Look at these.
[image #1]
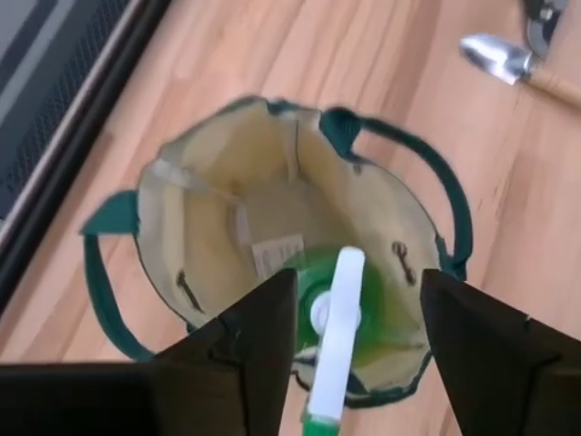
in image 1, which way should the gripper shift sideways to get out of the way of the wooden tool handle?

left

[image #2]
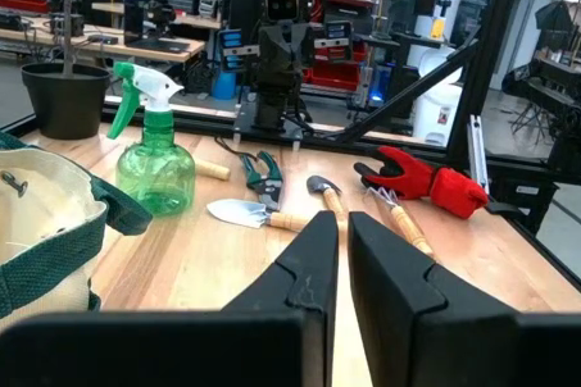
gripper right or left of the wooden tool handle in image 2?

left

